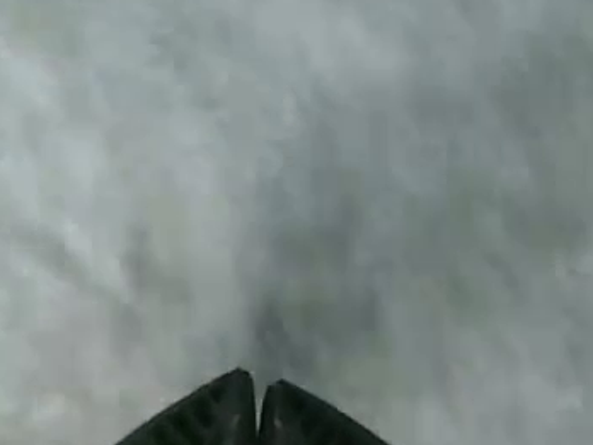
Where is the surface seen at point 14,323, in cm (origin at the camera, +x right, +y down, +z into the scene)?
(-5.0, 1.8, 13.6)

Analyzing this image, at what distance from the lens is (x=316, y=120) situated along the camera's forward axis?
0.120m

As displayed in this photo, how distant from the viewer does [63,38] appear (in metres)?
0.116

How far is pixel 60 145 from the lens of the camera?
122mm

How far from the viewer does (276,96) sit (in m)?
0.117

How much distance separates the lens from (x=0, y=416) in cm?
14.8

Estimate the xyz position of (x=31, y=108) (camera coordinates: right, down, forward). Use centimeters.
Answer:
(-4.0, -1.7, 12.0)

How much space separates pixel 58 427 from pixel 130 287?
3.5 cm

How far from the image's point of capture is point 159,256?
130 mm

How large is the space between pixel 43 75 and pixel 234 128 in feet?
0.096

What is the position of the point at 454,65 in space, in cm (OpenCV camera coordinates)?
(2.5, -2.5, 12.4)

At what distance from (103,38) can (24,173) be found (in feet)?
0.085

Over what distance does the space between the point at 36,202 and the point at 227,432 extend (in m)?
0.048

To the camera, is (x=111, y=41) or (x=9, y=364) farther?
(x=9, y=364)

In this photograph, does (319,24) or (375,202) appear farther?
(375,202)

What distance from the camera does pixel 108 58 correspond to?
117 millimetres

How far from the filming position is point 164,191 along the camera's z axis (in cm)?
12.5

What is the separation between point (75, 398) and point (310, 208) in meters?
0.057

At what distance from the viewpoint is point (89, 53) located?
11.7 cm

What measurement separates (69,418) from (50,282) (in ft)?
0.097
